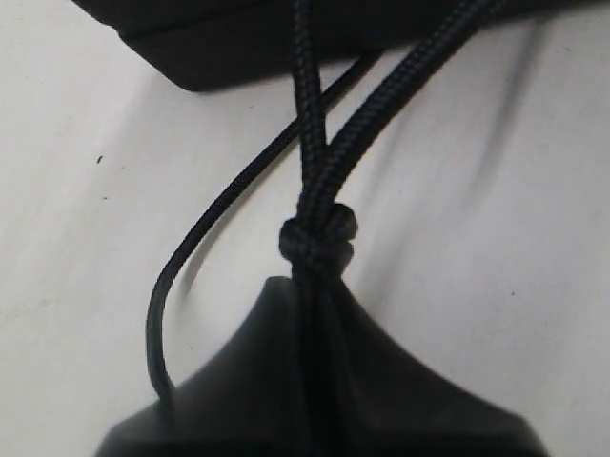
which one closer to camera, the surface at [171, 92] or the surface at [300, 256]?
the surface at [300, 256]
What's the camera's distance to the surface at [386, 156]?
approximately 9.0 inches
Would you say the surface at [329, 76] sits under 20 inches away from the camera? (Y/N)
Y
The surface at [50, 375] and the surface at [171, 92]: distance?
approximately 6.6 inches
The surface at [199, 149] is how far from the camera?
approximately 10.1 inches
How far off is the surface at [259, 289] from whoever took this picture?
approximately 9.2 inches
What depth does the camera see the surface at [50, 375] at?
approximately 10.1 inches
